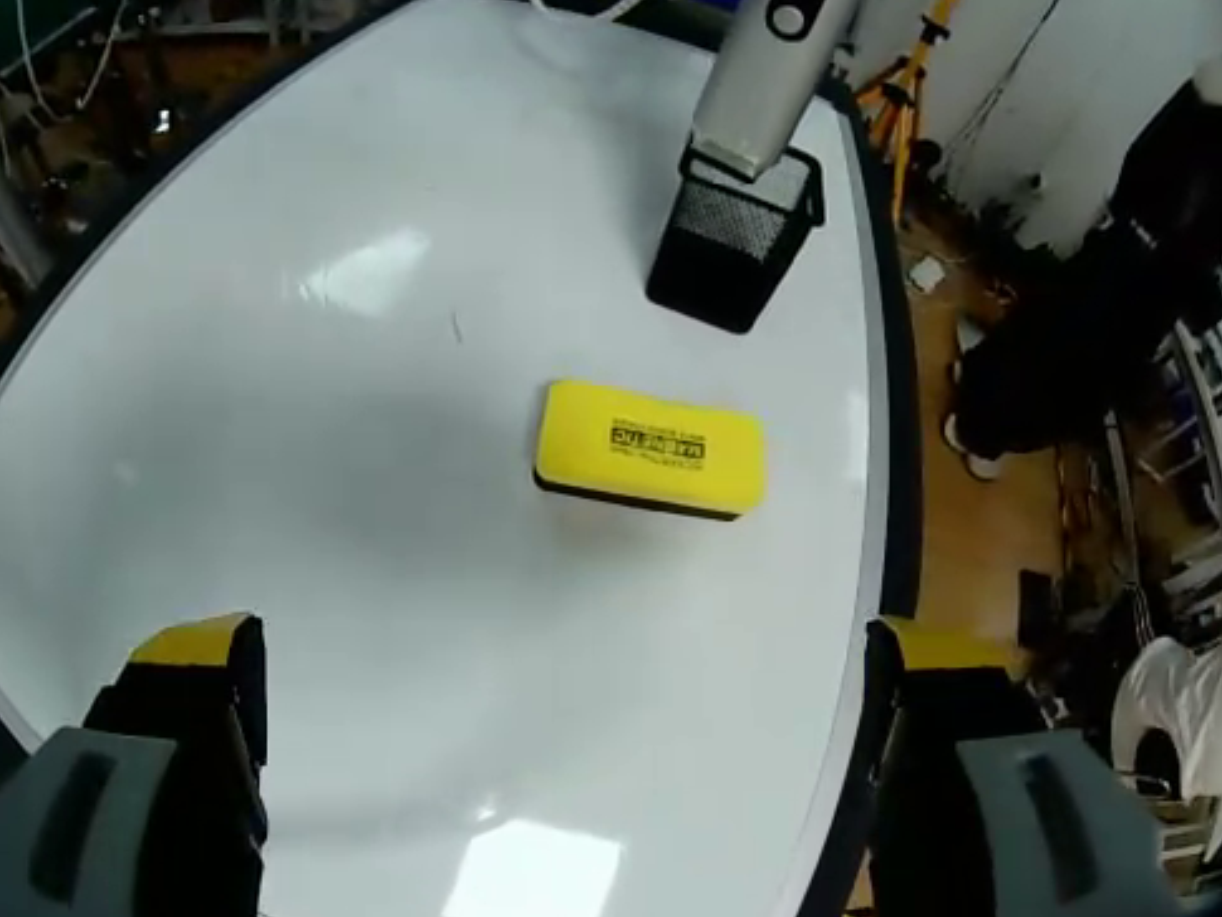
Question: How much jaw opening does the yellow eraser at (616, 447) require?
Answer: 5.1 cm, roughly.

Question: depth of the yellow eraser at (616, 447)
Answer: 24.0 cm, roughly.

